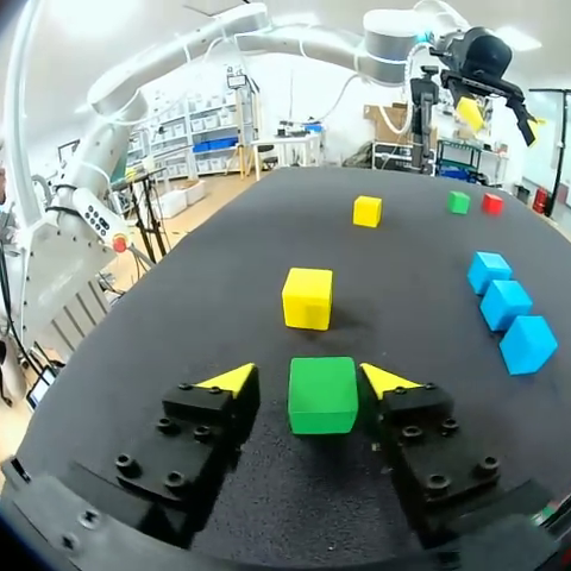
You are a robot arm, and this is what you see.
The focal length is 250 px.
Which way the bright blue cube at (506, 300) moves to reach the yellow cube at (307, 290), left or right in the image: left.
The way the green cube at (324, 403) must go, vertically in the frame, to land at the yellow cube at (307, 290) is up.
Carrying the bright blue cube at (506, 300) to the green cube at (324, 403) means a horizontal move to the left in the frame.
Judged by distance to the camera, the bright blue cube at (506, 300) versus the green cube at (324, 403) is farther.
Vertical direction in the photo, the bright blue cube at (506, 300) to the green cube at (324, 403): down.
